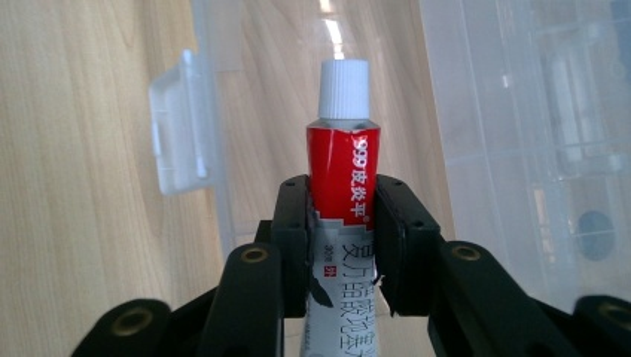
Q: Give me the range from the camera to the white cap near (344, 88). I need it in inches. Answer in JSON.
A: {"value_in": 3.5}
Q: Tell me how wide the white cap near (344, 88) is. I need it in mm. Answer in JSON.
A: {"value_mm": 13}
